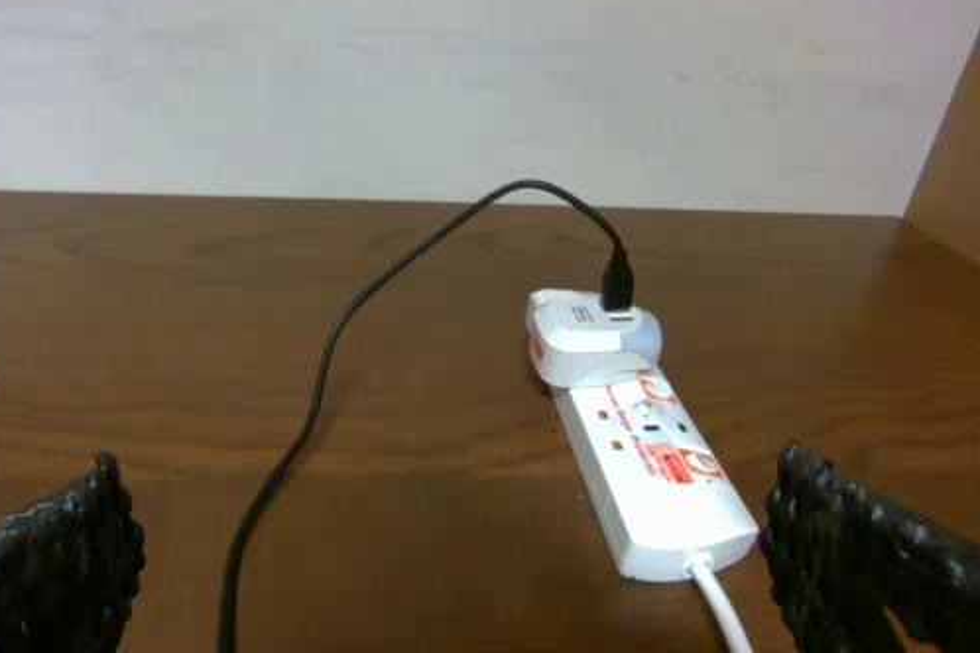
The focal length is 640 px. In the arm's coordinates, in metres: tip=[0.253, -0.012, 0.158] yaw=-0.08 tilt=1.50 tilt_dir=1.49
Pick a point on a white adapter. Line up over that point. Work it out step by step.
White adapter: pixel (672, 512)
Where the gripper would land: below the image
Gap right in the image ~ 0.106 m
Gap up in the image ~ 0.136 m
Image right, in the arm's axes = (cos(yaw), sin(yaw)) = (cos(-0.08), sin(-0.08)) = (0.997, -0.080)
Image up, in the arm's axes = (-sin(yaw), cos(yaw)) = (0.080, 0.997)
Move = gap right * image right + gap up * image up = 0.106 * (0.997, -0.080) + 0.136 * (0.080, 0.997) = (0.117, 0.127) m
New position = tip + move = (0.253, -0.012) + (0.117, 0.127) = (0.370, 0.115) m
Distance to move = sqrt(0.117**2 + 0.127**2) = 0.173 m
Lined up before the move (within 0.02 m)? 0.173 >= 0.02, so no
